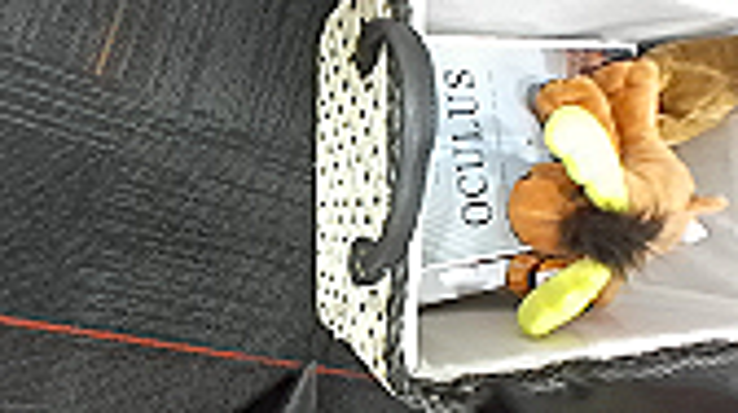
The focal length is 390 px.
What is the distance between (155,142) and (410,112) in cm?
24.8

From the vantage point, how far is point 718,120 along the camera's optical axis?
351 millimetres

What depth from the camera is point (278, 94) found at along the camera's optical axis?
0.356 metres

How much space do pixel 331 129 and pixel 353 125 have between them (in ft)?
0.163

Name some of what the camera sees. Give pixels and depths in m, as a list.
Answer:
- basket [353,208]: 0.277 m
- brown plush toy [599,182]: 0.230 m

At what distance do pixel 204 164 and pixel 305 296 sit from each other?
0.147m

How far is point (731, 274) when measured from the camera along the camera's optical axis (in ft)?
1.208

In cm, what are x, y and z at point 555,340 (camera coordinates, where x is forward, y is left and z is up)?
(26.1, -12.8, -8.2)

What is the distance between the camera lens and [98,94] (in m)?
0.305

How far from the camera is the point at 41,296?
0.956ft

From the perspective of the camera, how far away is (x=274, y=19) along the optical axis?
0.354m

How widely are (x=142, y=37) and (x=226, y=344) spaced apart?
26.4cm

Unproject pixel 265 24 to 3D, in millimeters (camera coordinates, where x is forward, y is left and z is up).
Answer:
(351, 88, 173)

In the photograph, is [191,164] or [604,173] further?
[191,164]

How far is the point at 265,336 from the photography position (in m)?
0.352

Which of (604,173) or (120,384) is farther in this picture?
(120,384)

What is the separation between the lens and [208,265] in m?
0.334
